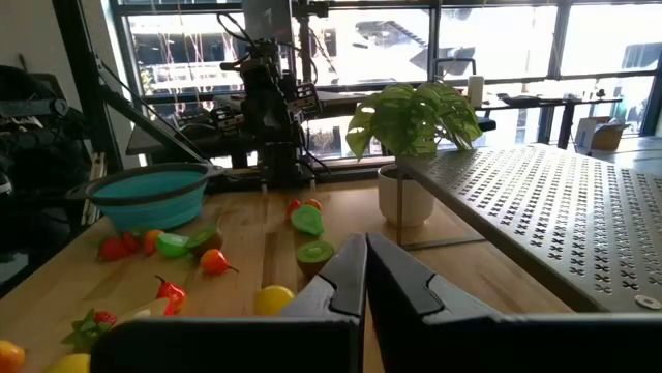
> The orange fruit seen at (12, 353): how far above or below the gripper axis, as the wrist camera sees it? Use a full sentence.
In the gripper frame, the vertical correction needed to align with the orange fruit seen at (12, 353) is 19.1 centimetres down.
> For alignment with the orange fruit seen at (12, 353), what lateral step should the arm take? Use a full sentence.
The side-to-side move that centers the gripper on the orange fruit seen at (12, 353) is 30.5 centimetres left.
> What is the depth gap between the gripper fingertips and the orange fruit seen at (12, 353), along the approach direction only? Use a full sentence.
The forward offset of the orange fruit seen at (12, 353) from the gripper's fingertips along the tool axis is 13.2 centimetres.
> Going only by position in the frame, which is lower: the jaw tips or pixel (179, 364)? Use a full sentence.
Pixel (179, 364) is lower in the frame.
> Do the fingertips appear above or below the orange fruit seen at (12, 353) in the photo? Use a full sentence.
In the photo, the fingertips are above the orange fruit seen at (12, 353).
